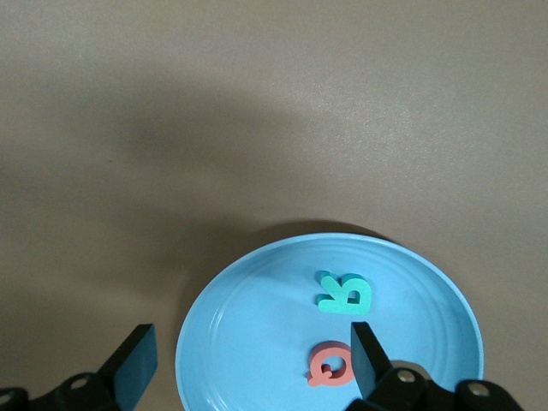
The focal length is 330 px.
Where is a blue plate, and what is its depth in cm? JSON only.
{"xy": [253, 325], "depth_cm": 22.5}
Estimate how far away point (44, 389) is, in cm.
24.7
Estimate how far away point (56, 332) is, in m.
0.235
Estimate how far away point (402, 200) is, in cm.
20.7
